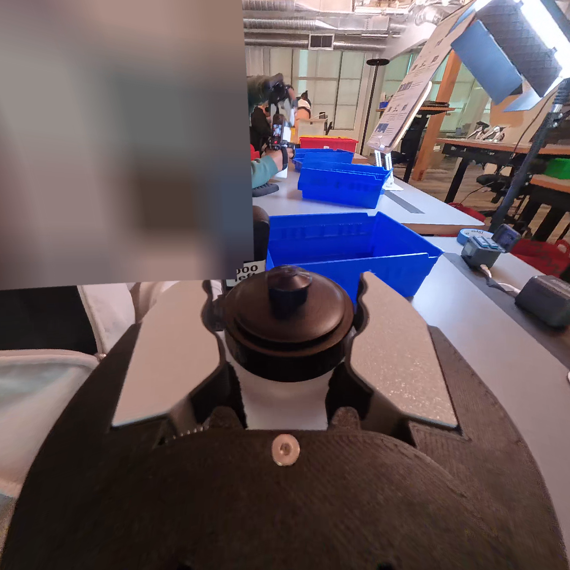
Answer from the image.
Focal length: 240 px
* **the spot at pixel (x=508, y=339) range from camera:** 15 inches
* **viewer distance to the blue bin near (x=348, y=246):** 23 inches
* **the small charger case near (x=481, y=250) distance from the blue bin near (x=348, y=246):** 11 inches
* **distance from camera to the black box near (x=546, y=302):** 16 inches
